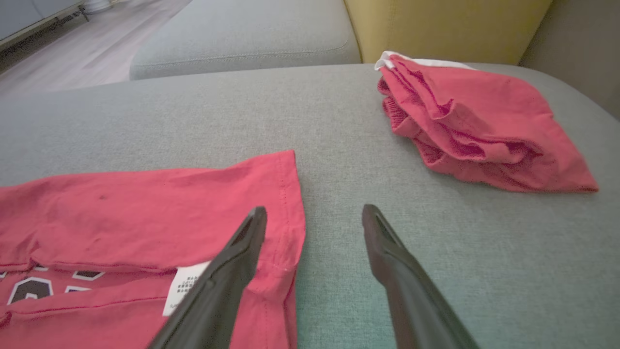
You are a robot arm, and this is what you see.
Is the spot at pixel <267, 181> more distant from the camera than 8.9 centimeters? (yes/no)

yes

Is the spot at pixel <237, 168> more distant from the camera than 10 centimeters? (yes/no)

yes

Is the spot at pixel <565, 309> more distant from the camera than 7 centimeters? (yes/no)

yes

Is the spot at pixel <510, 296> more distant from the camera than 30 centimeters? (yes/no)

no

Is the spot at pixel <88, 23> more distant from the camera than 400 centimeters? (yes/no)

no

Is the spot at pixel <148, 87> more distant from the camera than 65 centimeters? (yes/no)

no

